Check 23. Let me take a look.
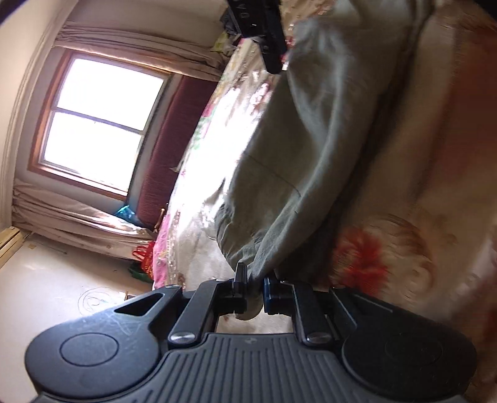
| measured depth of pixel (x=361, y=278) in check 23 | 0.1 m |
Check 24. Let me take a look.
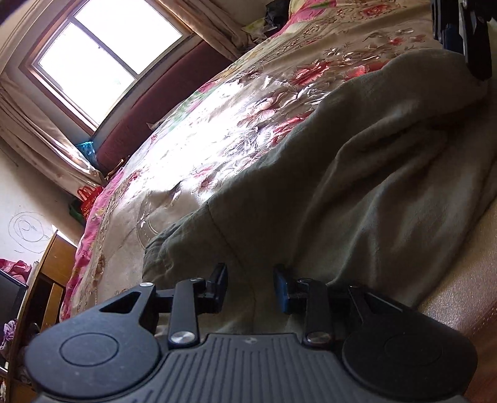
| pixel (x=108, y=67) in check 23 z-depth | 1.8 m |
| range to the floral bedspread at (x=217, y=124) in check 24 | 0.5 m |
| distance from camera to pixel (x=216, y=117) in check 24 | 0.5 m |
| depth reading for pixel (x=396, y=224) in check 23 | 0.1 m |
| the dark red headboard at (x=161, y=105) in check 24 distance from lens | 1.8 m |
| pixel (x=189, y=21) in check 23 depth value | 1.7 m |
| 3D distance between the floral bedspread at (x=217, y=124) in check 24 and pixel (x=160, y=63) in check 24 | 1.9 m |
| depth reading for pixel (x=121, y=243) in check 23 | 2.1 m |
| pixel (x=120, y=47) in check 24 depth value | 1.6 m |
